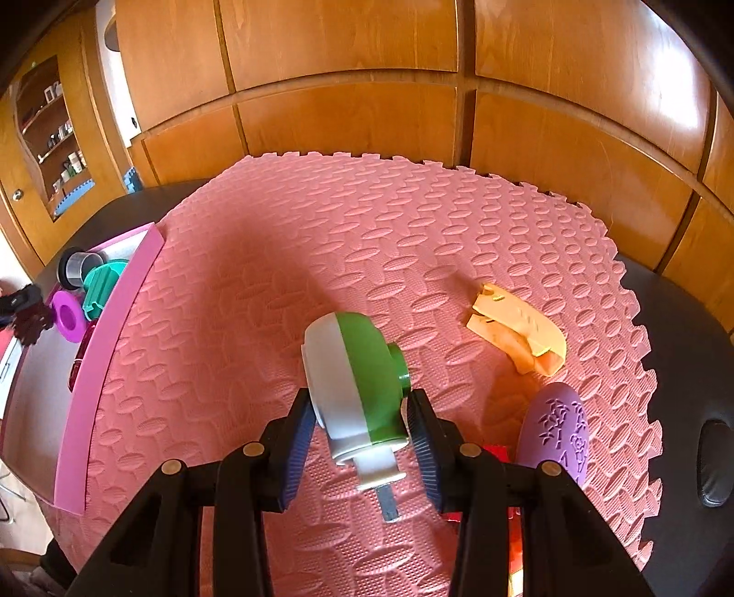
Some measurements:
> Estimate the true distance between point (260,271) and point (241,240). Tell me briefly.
The distance separating point (260,271) and point (241,240) is roughly 5.9 cm.
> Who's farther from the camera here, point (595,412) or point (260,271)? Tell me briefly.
Of point (595,412) and point (260,271), the more distant from the viewpoint is point (260,271).
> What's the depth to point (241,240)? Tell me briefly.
The range from the camera to point (241,240) is 25.0 cm.
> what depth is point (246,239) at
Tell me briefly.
From where the picture was taken, point (246,239) is about 25.0 cm away.
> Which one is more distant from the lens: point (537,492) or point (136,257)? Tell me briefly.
As for point (537,492) and point (136,257), the farther away is point (136,257).
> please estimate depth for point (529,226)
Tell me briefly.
The range from the camera to point (529,226) is 24.4 cm.
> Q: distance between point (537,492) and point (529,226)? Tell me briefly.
The direct distance between point (537,492) and point (529,226) works out to 26.5 cm.
